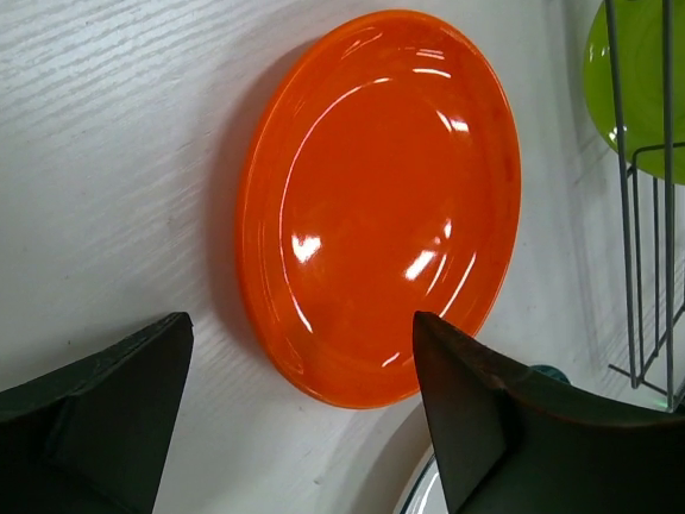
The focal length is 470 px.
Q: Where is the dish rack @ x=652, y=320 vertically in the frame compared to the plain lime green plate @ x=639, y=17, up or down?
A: down
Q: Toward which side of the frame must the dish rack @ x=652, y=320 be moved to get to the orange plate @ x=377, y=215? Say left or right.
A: left
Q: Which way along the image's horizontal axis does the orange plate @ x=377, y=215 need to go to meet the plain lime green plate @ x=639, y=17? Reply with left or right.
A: right
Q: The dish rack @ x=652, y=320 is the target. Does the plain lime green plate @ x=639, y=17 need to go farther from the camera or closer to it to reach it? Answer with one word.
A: farther
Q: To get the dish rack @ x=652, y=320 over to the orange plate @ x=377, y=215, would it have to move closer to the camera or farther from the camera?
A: closer
